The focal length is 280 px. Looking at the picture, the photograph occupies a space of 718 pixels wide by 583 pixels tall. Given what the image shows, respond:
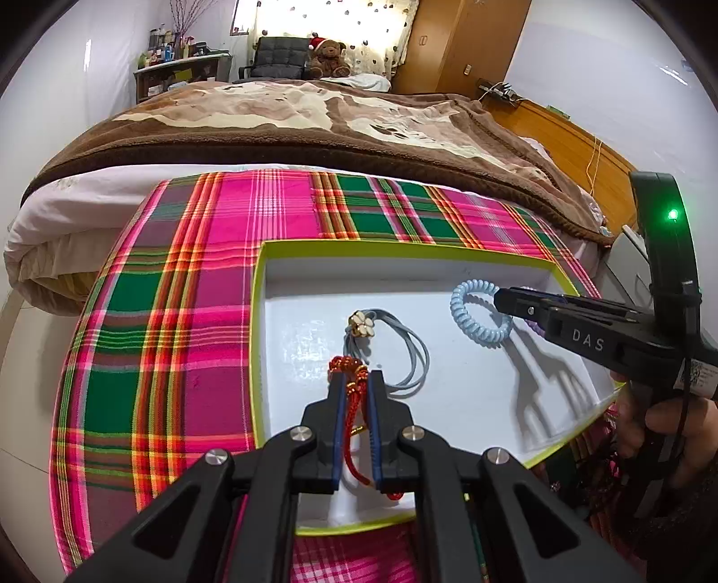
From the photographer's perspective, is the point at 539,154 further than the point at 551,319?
Yes

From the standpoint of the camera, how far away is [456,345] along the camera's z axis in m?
0.18

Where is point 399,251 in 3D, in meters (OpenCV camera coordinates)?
(0.030, -0.039, 0.185)

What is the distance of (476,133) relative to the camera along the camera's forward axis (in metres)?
1.09

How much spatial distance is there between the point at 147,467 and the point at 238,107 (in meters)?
0.90

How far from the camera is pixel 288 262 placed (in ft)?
0.55

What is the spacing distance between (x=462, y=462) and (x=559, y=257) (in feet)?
1.27

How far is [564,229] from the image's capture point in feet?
1.89

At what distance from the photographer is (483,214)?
323mm

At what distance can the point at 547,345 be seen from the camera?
0.647 feet

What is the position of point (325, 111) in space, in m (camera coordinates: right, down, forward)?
(-0.107, -0.696, 0.793)

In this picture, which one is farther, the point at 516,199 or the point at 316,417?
the point at 516,199

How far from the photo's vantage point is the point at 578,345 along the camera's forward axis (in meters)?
0.10

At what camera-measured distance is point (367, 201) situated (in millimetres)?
271

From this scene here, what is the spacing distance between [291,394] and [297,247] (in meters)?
0.09

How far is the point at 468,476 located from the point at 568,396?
18.3cm

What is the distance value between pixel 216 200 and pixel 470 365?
0.843 ft

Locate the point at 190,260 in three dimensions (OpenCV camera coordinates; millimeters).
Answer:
(-121, -35, 175)

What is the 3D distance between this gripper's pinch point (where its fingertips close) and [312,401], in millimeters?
25

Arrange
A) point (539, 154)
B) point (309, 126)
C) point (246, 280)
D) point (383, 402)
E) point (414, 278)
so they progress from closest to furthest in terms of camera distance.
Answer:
point (383, 402) → point (246, 280) → point (414, 278) → point (309, 126) → point (539, 154)

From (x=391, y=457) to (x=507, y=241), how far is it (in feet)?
1.04

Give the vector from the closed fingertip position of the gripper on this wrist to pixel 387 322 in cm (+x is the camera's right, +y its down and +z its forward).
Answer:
(2.0, -2.6, 4.4)

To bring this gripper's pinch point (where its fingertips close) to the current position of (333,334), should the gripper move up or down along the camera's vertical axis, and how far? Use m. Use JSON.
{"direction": "up", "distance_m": 0.019}

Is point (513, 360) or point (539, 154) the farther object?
point (539, 154)

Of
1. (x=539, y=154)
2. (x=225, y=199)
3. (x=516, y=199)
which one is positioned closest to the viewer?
(x=225, y=199)

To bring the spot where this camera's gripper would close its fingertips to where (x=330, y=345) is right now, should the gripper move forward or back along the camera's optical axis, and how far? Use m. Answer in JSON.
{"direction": "forward", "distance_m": 0.027}

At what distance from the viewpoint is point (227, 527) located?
46 mm
